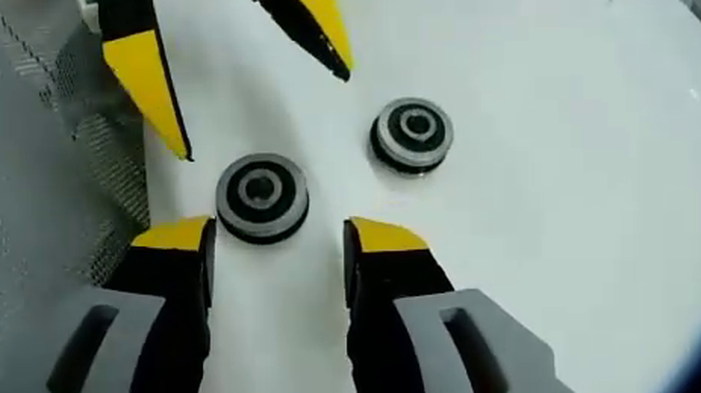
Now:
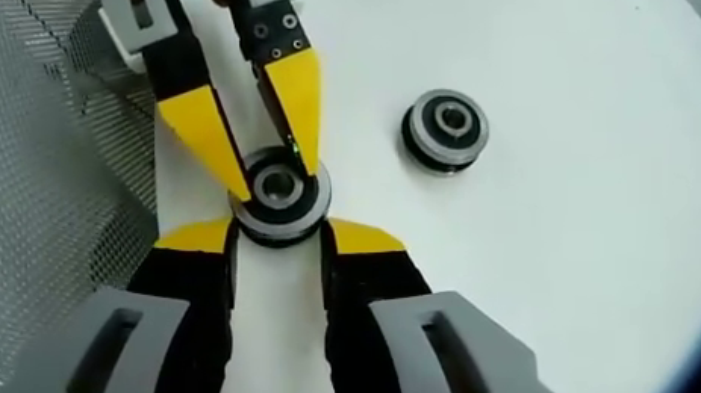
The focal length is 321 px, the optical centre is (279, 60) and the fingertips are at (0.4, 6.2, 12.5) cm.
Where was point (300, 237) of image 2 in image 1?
[281, 234]
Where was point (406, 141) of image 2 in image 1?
[374, 147]
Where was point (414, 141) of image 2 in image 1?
[381, 147]
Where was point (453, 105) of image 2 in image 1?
[417, 111]
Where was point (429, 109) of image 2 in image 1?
[394, 117]
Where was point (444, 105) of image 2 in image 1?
[408, 112]
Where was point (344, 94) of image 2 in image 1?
[315, 106]
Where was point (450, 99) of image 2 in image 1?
[414, 106]
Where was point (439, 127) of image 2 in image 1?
[405, 133]
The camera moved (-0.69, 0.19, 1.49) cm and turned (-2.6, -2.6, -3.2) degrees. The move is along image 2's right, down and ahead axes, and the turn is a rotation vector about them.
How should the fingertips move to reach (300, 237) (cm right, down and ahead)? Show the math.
Same point in image 1: (281, 234)
Lens distortion: too large to triangulate
Estimated depth ~ 11.4 cm
Right of the camera ~ 0.8 cm
Down from the camera ~ 7.1 cm
Offset = (right, down, depth) - fingertips = (0.8, 7.1, 11.4) - (0.4, 6.2, 12.5) = (0.4, 0.9, -1.1) cm
Would the fingertips close on that exact spot? yes
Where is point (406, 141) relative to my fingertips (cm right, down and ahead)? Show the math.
Same point in image 1: (374, 147)
Lens distortion: too large to triangulate
Estimated depth ~ 14.1 cm
Right of the camera ~ 6.0 cm
Down from the camera ~ 3.9 cm
Offset = (right, down, depth) - fingertips = (6.0, 3.9, 14.1) - (0.4, 6.2, 12.5) = (5.6, -2.3, 1.6) cm
Would the fingertips close on that exact spot? no
